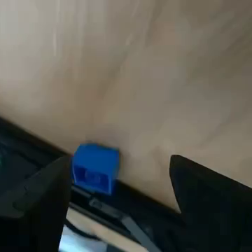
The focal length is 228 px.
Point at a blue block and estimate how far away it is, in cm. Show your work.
Pixel: (95, 166)
Edges: (89, 189), (100, 145)
Span in pixels = √((100 - 89)² + (189 - 145)²) = 45 px
Physical span ≈ 3.5 cm
Depth = focal length × physical span / span in pixels = 228 × 3.5 / 45 = 17.7 cm
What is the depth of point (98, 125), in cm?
16.7
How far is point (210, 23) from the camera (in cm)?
9.4
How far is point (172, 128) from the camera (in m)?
0.14
